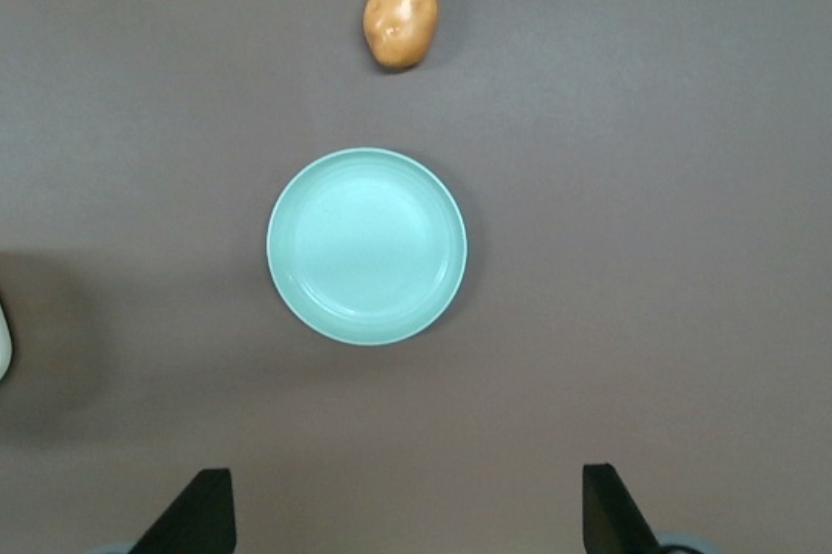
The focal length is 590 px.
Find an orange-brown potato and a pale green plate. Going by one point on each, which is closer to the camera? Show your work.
Orange-brown potato: at (402, 14), depth ≈ 52.3 cm
Pale green plate: at (365, 245), depth ≈ 60.1 cm
Depths: 52.3 < 60.1
Closer to the camera: orange-brown potato
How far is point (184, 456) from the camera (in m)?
0.646
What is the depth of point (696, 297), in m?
0.628
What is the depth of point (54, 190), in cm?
59.4
